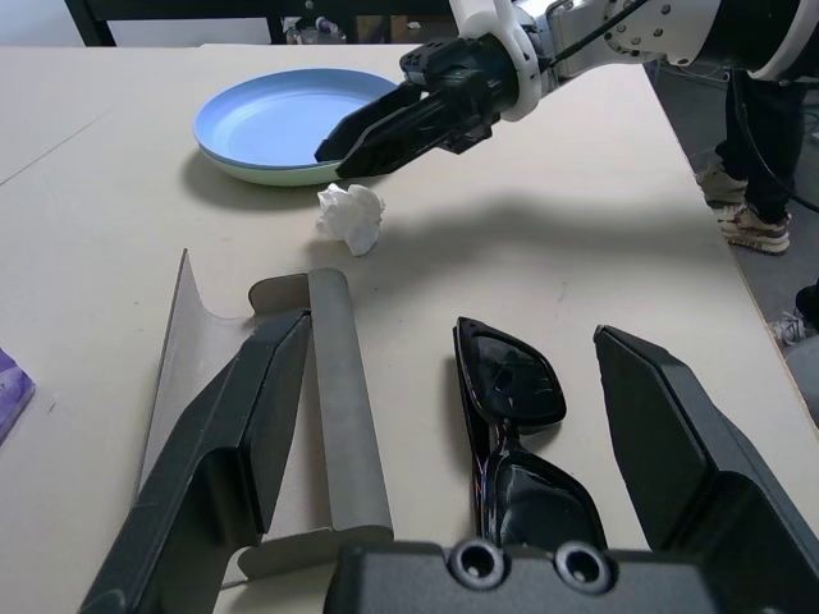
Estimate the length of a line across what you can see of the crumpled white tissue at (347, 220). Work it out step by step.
Actual span ≈ 4.4 cm
Endpoints: (318, 220), (381, 220)
Apparent span = 381 - 318 = 63 px
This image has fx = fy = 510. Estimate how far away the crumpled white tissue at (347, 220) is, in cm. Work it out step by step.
Depth = focal length * actual span / apparent span = 510 * 4.4 / 63 = 35.6 cm
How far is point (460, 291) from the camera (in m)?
0.313
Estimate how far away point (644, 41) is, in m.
0.305
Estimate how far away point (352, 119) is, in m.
0.320
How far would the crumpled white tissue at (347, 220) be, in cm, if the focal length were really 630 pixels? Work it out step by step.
Depth = focal length * actual span / apparent span = 630 * 4.4 / 63 = 44.0 cm
